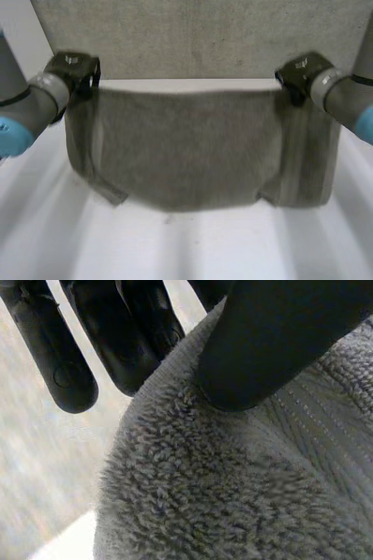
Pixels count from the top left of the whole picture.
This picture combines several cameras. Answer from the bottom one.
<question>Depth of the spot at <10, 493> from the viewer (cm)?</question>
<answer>57.9 cm</answer>
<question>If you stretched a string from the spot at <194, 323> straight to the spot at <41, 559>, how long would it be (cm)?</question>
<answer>46.4 cm</answer>
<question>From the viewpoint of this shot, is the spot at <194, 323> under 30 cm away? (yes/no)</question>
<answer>no</answer>
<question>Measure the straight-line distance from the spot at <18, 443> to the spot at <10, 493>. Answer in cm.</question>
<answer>8.2 cm</answer>
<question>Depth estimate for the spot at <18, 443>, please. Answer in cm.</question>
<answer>56.4 cm</answer>
